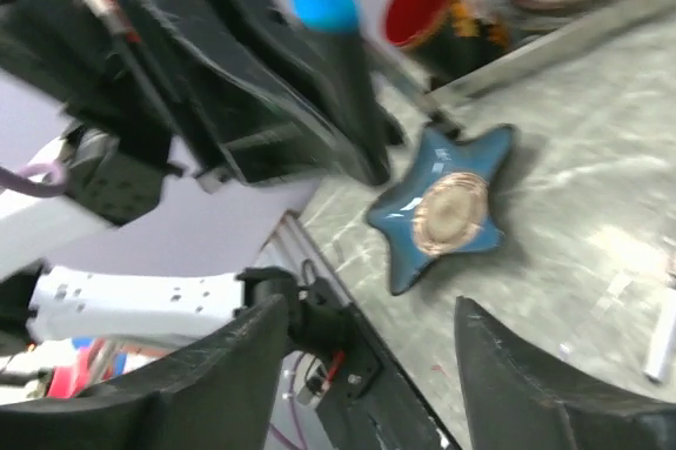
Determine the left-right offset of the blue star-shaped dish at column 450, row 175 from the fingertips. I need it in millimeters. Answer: Right: 81 mm.
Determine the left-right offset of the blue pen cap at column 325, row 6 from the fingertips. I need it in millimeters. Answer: Left: 14 mm.
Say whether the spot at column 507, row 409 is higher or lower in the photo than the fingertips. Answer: Lower.
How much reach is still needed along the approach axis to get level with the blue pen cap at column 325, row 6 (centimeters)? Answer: 6.6 cm.
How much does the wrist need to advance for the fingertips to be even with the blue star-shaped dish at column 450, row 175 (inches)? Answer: 13.5 in.
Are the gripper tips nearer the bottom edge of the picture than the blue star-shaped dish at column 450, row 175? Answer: Yes.
